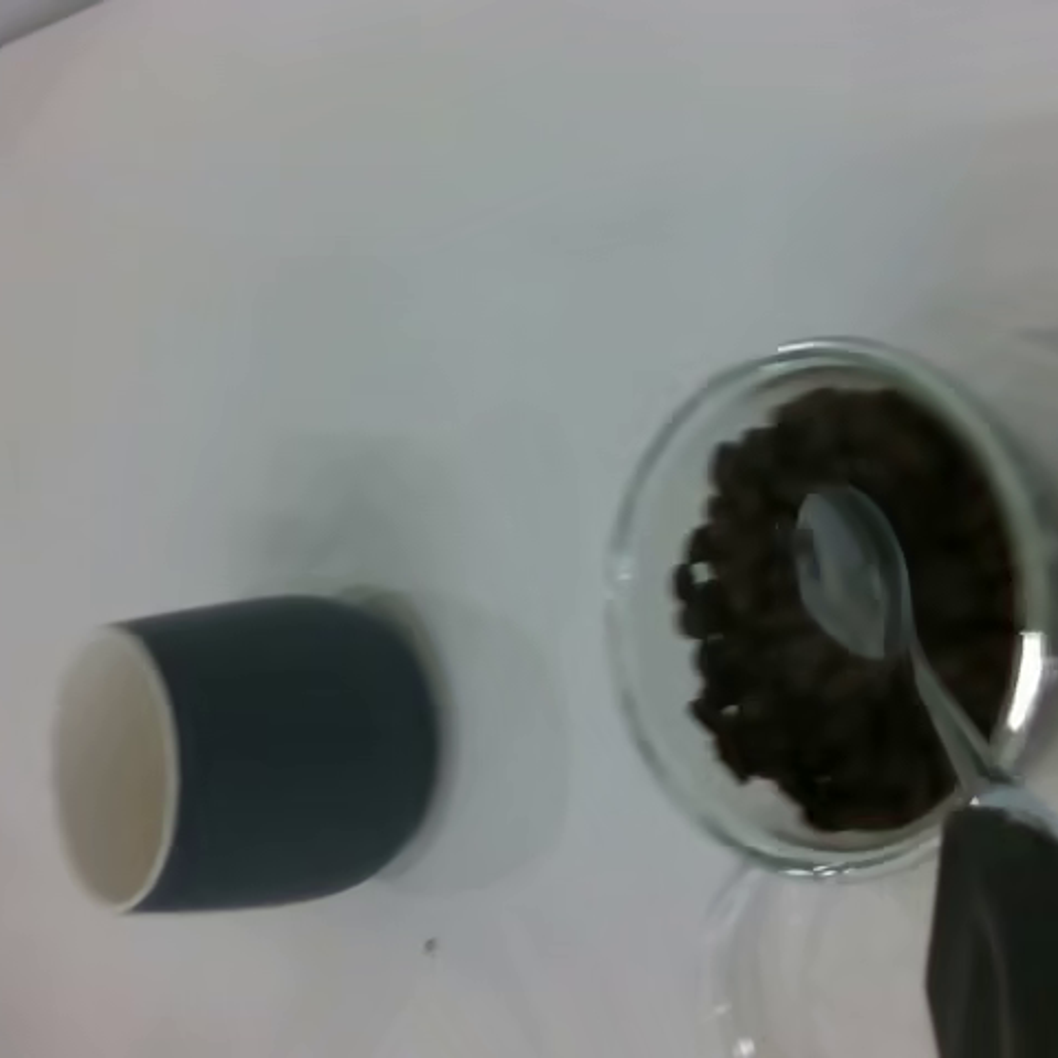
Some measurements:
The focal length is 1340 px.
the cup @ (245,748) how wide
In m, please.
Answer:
That'd be about 0.114 metres.
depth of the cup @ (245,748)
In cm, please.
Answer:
Depth: 36.2 centimetres.
